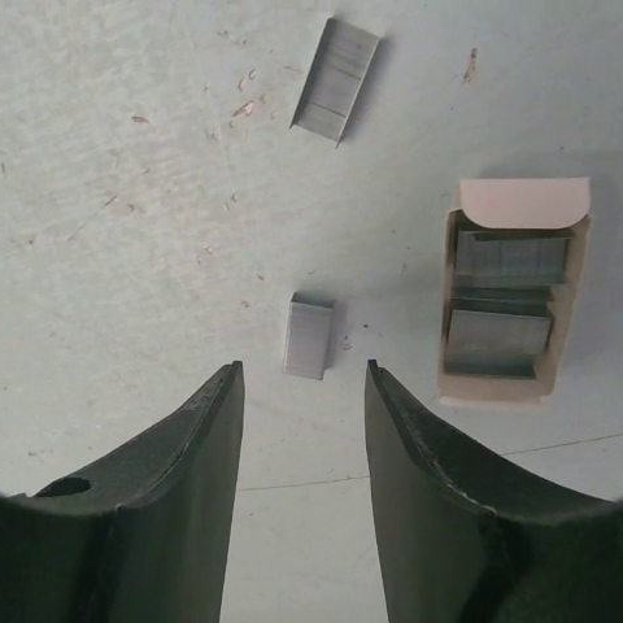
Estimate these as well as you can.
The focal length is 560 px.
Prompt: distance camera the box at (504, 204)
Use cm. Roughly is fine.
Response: approximately 13cm

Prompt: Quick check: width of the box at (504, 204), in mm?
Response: approximately 35mm

